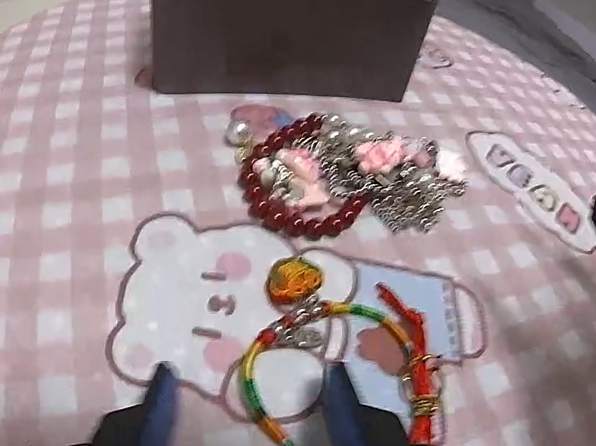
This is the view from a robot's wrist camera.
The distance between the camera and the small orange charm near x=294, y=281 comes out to 5.8 inches.
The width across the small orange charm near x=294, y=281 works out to 0.8 inches.
